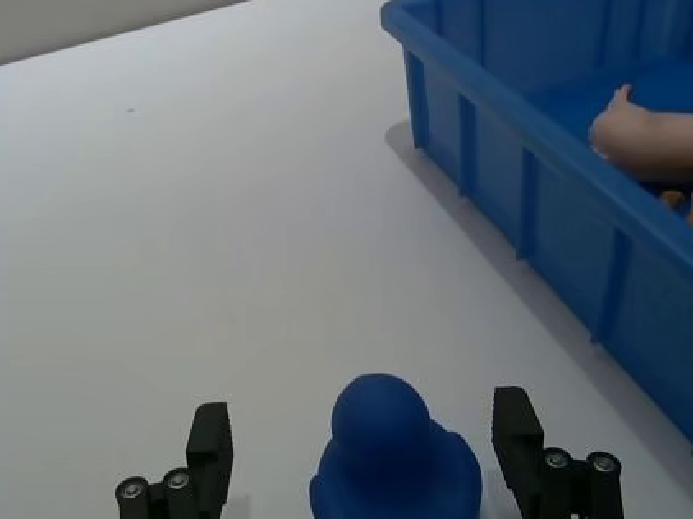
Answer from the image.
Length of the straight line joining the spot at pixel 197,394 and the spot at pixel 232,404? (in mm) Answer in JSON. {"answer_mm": 13}
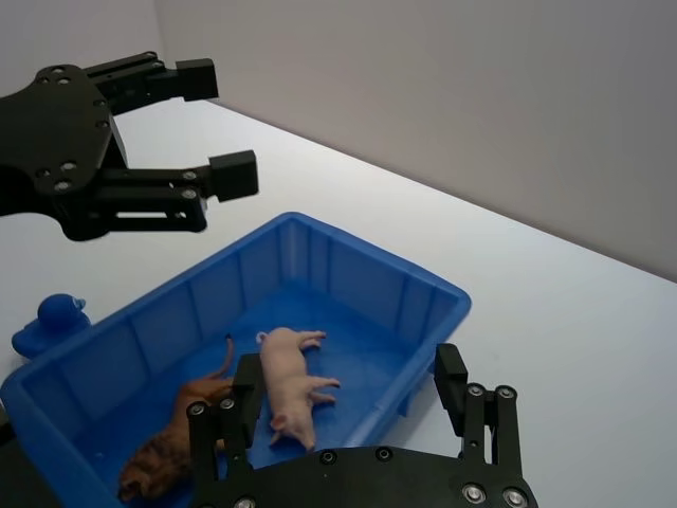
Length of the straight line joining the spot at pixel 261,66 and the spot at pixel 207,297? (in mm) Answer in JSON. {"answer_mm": 504}
